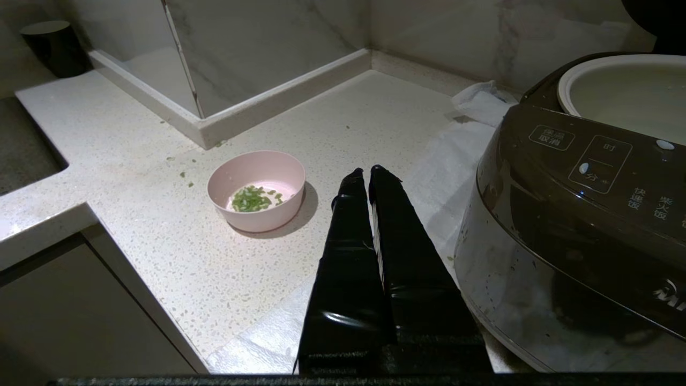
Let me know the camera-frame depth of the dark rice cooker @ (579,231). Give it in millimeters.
About 169 millimeters from the camera.

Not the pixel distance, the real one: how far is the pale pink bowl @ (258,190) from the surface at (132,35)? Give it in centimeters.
Approximately 34.9 centimeters.

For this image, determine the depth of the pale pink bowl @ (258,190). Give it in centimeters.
Depth: 46.3 centimeters.

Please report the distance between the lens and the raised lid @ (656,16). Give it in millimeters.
Looks like 347 millimeters.

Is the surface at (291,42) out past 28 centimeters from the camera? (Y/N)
Y

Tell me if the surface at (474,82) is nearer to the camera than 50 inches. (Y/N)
Y

